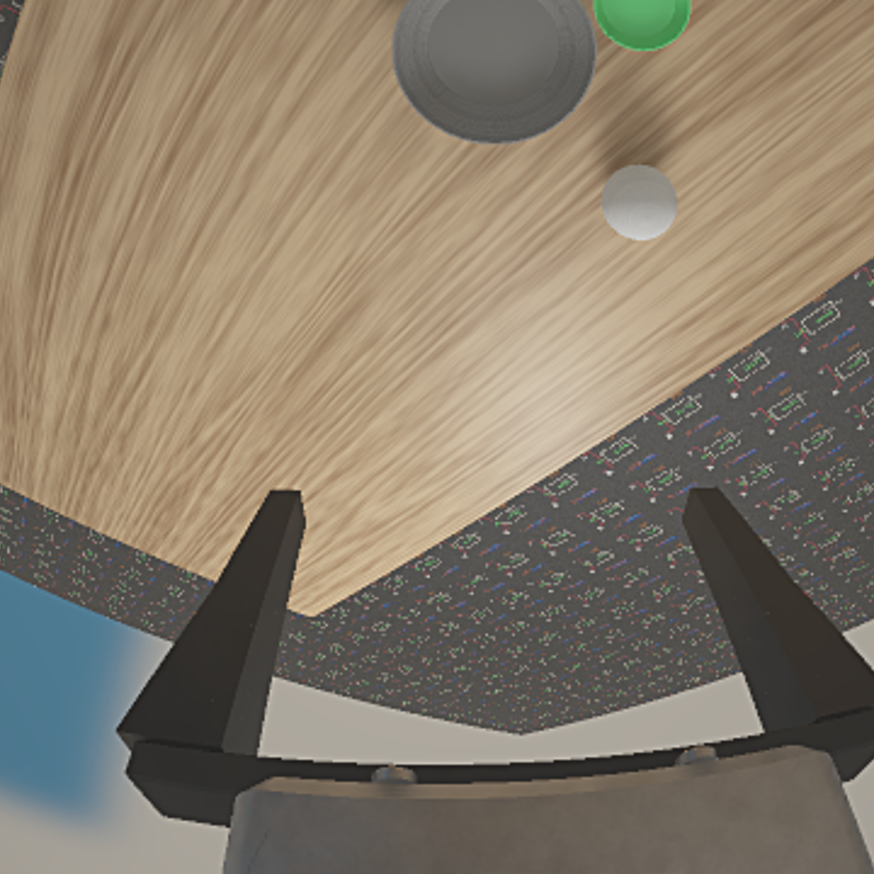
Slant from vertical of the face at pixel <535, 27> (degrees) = 90
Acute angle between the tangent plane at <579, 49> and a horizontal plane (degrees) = 52
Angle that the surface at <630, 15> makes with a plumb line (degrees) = 90
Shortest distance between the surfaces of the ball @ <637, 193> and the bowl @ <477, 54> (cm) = 5.9
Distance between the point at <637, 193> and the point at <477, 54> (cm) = 14.5
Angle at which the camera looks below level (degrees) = 40
